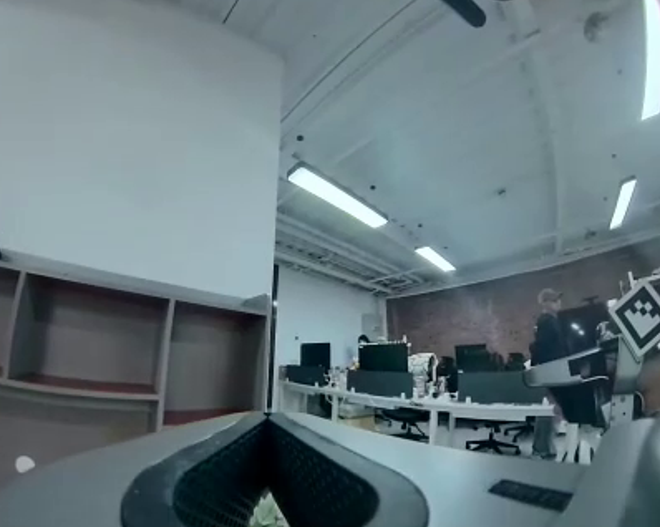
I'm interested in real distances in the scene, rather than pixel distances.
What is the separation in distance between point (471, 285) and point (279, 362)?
4.061m

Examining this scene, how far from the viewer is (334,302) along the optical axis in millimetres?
5004

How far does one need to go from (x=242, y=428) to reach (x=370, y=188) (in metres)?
2.944

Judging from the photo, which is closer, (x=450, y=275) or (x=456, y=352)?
(x=456, y=352)

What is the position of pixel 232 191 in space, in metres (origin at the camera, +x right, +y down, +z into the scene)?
(-0.327, -0.258, 0.813)

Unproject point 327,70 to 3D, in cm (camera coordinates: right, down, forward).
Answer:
(4.3, -133.8, 155.4)

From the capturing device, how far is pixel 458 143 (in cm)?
221.0

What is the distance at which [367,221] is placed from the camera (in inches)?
102.34

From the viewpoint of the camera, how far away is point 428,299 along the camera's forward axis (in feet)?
18.072

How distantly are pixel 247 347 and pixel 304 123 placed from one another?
192.8 centimetres

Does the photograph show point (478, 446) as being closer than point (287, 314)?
Yes

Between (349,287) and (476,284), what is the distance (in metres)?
2.615

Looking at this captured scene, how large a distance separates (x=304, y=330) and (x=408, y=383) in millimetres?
2377

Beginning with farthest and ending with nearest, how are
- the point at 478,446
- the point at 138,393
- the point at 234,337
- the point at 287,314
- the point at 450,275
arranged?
the point at 450,275
the point at 287,314
the point at 478,446
the point at 234,337
the point at 138,393

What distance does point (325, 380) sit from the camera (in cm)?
307.0

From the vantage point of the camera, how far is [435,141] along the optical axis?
86.77 inches

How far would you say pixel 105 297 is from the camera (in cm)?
43.2

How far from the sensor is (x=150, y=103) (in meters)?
0.653

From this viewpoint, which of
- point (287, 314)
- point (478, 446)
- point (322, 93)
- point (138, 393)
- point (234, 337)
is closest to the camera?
point (138, 393)

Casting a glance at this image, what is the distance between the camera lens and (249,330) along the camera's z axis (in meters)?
0.673

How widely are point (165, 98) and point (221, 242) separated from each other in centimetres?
60.0

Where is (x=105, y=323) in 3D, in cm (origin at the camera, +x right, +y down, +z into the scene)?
(-52.5, 13.7, 42.9)

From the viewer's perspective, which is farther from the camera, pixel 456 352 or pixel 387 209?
pixel 456 352
